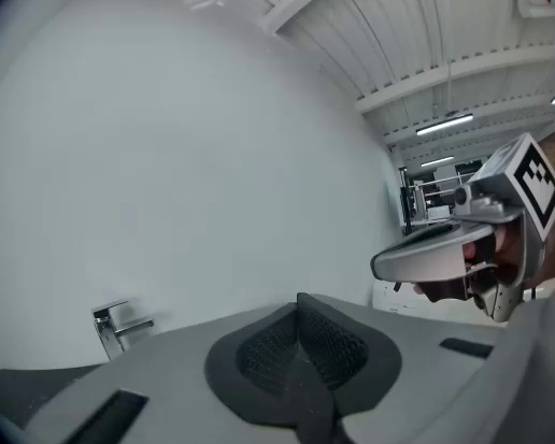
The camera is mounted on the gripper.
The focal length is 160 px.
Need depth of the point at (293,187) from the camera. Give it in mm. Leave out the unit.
855

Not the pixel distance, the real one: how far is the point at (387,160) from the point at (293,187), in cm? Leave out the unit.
386.3

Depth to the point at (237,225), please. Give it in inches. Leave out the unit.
24.0

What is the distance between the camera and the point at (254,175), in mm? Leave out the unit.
696

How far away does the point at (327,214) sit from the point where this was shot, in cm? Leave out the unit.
104.4

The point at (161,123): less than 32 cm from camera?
No

